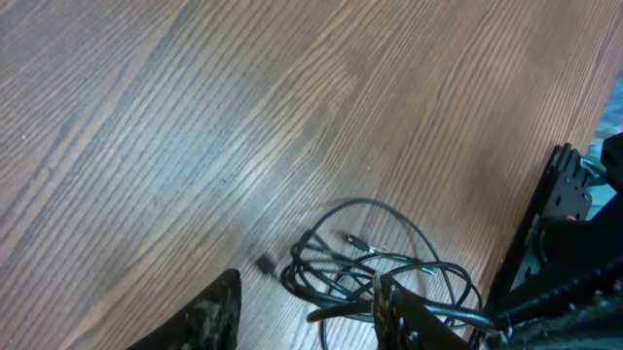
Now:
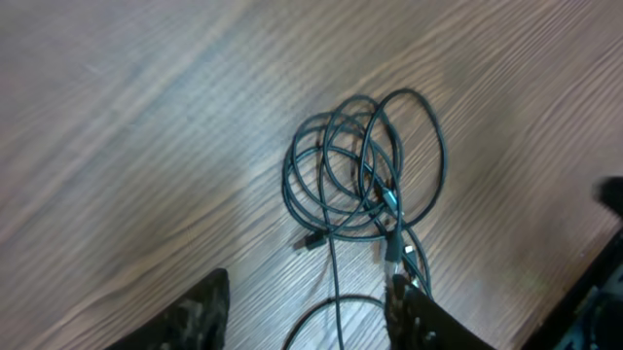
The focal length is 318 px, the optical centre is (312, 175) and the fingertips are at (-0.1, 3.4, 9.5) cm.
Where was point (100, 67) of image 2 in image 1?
[28, 132]
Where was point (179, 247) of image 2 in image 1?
[141, 273]
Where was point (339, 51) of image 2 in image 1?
[244, 68]
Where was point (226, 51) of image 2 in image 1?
[142, 93]
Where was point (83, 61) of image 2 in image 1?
[14, 132]
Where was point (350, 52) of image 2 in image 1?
[255, 68]
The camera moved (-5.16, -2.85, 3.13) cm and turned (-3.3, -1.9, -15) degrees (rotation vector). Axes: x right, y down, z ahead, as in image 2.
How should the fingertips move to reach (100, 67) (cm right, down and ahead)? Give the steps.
Same point in image 1: (28, 132)
Lens distortion: small
Without the rotation = (28, 132) rotated by (3.3, 1.9, 15) degrees = (65, 45)
Shift in x = 65 - 100 = -35 px
Pixels from centre = 65 - 312 = -247 px
Depth = (focal length * move right - pixels from centre * move ahead) / shift = (318 * (-5.16) - (-247) * 3.13) / (-35) = (-1640.88 - (-773.11)) / (-35) = -867.77 / (-35) = 24.8 cm
Right of the camera ≈ -16.8 cm
Down from the camera ≈ -8.6 cm
From the fingertips = (right, down, depth) - fingertips = (-16.8, -8.6, 24.8) - (-0.1, 3.4, 9.5) = (-16.7, -12.0, 15.3) cm
Would closing now pinch that exact spot? no
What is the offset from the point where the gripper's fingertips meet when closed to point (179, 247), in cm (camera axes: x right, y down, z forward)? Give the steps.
Same point in image 1: (141, 273)
Lens distortion: small
Without the rotation = (141, 273) rotated by (3.3, 1.9, 15) degrees = (140, 207)
Shift in y = 207 - 247 = -40 px
Pixels from centre = 207 - 175 = 32 px
Depth = (focal length * move down - pixels from centre * move ahead) / shift = (318 * (-2.85) - 32 * 3.13) / (-40) = (-906.3 - 100.16) / (-40) = -1006.46 / (-40) = 25.2 cm
Right of the camera = (x - centre x) * depth / focal length = (179 - 312) * 25.2 / 318 = -10.5 cm
Down from the camera = (y - centre y) * depth / focal length = (247 - 175) * 25.2 / 318 = 5.7 cm
From the fingertips = (right, down, depth) - fingertips = (-10.5, 5.7, 25.2) - (-0.1, 3.4, 9.5) = (-10.4, 2.3, 15.7) cm
Would closing now pinch that exact spot? no
